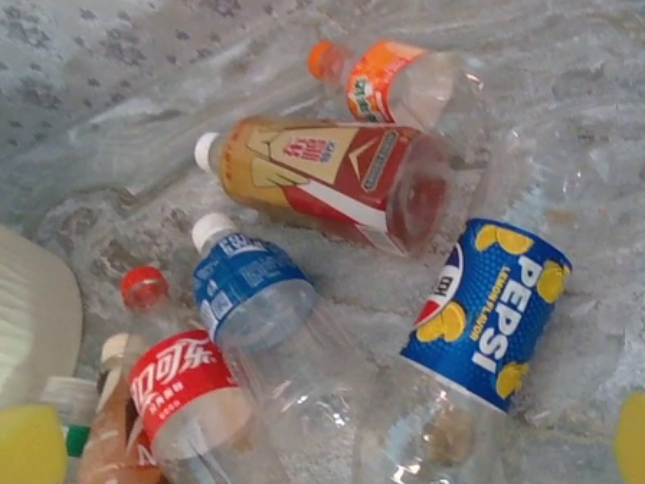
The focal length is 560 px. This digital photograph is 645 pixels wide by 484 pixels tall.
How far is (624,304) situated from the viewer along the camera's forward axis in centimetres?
28.0

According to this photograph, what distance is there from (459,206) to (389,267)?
5.8 cm

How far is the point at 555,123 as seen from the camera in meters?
0.34

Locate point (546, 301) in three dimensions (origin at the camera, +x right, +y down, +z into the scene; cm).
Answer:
(10.3, 2.7, 25.8)

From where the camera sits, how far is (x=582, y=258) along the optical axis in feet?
0.98

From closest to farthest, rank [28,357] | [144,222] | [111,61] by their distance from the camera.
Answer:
1. [28,357]
2. [144,222]
3. [111,61]

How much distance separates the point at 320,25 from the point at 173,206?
200 millimetres

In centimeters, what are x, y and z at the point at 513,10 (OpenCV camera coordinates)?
(13.6, -16.4, 38.8)

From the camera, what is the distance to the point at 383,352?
33.2 centimetres

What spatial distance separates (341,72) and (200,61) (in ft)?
0.71

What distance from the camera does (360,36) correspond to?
45.0 centimetres

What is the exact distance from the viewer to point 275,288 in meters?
0.32

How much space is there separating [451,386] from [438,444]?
0.092 feet

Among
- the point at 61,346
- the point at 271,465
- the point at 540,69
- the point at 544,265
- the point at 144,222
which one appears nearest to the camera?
the point at 544,265

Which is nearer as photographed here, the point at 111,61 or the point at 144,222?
the point at 144,222

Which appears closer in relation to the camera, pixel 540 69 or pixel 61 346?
pixel 540 69

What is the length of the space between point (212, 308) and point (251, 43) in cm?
29.1

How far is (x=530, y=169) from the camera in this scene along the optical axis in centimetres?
32.6

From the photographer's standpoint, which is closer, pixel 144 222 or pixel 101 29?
pixel 144 222

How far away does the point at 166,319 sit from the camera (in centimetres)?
37.4

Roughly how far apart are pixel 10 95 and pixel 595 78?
1.837 ft

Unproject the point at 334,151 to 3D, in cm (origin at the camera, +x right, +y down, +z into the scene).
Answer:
(0.7, -5.2, 32.2)

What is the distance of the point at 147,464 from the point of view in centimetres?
32.2
